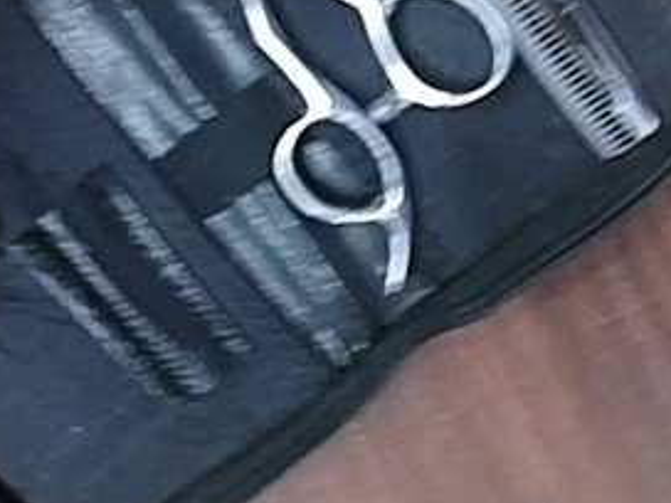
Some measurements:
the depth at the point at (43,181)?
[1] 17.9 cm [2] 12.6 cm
1
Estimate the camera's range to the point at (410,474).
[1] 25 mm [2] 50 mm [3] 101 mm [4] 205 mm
4
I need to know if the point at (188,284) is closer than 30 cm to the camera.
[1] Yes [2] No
1
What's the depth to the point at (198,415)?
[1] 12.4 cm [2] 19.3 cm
2
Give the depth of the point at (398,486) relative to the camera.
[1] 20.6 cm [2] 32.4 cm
1
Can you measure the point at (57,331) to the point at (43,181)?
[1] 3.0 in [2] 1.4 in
2
